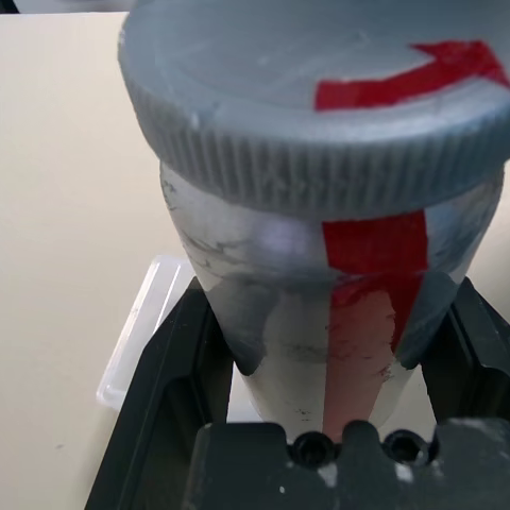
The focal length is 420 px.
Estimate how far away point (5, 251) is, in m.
0.281
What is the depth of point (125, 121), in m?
0.383
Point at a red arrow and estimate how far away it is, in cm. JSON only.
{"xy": [459, 61], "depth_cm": 4.7}
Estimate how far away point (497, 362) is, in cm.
7.5
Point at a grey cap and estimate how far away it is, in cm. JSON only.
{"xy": [329, 108], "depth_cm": 4.4}
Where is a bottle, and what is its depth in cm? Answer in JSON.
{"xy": [332, 138], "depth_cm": 4.3}
